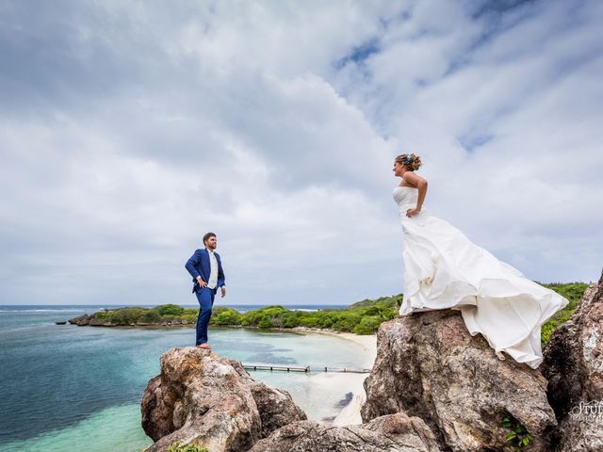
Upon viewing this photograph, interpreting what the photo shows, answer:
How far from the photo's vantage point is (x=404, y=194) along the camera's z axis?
6.84 metres

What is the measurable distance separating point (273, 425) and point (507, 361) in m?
5.34

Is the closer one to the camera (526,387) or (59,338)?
(526,387)

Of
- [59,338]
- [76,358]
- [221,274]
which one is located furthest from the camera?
[59,338]

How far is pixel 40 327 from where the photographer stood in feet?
241

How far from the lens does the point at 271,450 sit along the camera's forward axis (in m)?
4.58

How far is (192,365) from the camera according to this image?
7508 mm

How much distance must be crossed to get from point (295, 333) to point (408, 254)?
5094 cm

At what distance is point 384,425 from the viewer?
4.49 m

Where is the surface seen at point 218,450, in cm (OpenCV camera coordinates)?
(-136, 367, 581)

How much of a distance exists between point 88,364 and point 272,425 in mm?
29103

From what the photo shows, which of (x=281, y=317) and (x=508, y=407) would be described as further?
(x=281, y=317)

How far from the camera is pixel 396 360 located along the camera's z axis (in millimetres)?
6457

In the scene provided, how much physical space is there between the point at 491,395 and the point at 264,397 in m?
5.20

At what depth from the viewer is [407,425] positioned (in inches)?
177

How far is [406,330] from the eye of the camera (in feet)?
21.4

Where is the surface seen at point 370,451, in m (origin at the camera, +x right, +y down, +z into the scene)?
(0.80, 2.62, 4.12)

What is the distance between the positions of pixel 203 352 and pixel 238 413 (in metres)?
1.84

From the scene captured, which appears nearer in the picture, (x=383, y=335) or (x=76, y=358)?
(x=383, y=335)

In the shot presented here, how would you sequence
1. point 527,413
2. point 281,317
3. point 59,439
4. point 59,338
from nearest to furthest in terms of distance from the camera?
point 527,413 → point 59,439 → point 59,338 → point 281,317

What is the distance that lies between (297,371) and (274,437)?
22.2 meters

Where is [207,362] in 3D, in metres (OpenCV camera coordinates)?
(-1.99, 2.89, 7.55)

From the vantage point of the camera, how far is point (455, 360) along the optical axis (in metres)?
5.48
